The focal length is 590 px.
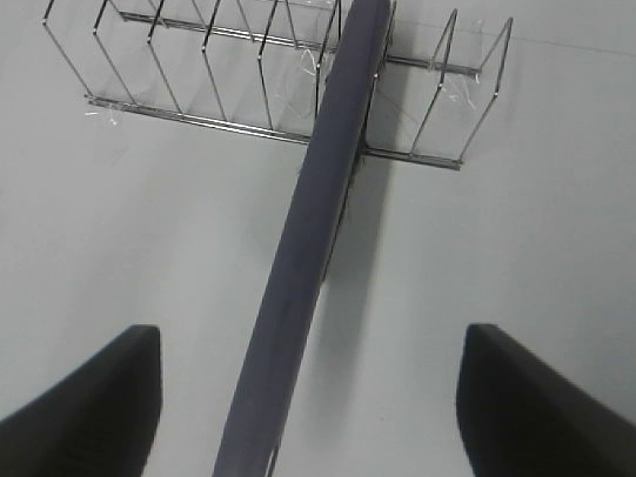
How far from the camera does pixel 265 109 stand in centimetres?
45.8

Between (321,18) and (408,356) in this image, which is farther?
(321,18)

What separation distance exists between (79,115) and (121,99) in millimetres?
35

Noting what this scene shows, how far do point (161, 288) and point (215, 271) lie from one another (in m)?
0.041

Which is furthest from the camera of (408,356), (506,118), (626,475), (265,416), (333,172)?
(506,118)

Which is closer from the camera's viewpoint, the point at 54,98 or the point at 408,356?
the point at 408,356

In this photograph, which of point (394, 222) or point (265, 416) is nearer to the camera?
point (265, 416)

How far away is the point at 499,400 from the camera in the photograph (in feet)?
0.339

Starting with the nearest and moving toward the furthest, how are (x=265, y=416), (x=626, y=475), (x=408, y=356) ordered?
(x=626, y=475), (x=265, y=416), (x=408, y=356)

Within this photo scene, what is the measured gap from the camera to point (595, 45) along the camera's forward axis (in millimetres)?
462

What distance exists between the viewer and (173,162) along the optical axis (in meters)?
0.450

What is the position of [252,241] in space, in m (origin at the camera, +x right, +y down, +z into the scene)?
(-0.049, 0.002, 0.437)

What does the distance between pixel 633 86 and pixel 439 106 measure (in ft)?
0.486

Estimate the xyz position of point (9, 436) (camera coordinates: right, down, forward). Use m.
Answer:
(-0.040, 0.025, 0.077)

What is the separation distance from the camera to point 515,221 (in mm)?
435

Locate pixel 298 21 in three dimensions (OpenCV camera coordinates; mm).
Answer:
(-16, -177, 474)

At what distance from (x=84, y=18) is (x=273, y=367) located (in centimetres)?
34.7

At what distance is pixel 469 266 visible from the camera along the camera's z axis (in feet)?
1.410

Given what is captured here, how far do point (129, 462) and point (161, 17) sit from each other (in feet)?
1.427

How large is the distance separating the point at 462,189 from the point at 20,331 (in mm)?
338

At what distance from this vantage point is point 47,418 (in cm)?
8.2

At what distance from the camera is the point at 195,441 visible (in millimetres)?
410

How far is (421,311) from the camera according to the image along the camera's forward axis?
424mm
